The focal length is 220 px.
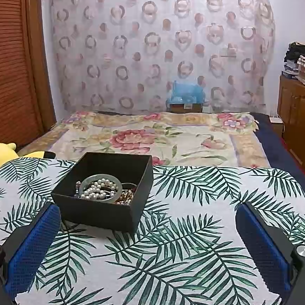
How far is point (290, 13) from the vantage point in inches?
58.84

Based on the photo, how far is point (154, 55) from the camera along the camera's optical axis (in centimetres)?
197.7

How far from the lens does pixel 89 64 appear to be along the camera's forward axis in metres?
2.090

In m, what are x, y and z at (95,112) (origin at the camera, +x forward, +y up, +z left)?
(1.578, 0.295, 0.423)

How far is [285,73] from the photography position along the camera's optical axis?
5.811 ft

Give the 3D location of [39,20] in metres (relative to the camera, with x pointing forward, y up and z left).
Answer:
(1.806, 1.429, 1.229)

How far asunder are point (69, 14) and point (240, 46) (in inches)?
70.10

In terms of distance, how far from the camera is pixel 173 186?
382mm

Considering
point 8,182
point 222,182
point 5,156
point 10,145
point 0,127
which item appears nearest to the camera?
point 222,182

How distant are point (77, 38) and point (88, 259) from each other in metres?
2.288

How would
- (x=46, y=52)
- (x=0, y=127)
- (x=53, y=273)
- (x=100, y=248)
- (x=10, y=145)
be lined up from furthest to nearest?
(x=46, y=52)
(x=0, y=127)
(x=10, y=145)
(x=100, y=248)
(x=53, y=273)

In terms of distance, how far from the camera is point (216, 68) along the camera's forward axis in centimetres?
193.8

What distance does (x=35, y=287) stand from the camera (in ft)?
0.684

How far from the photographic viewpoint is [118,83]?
7.042 feet

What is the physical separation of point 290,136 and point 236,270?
1944mm

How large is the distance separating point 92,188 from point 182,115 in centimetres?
122.6

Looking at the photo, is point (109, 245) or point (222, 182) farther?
point (222, 182)

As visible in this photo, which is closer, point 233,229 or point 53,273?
point 53,273

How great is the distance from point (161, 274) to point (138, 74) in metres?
2.074

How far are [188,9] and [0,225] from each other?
213.9 cm

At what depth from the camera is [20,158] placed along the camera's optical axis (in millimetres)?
511

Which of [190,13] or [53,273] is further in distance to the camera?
[190,13]

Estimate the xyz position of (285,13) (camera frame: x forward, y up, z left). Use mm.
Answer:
(1515, 1345, -1329)
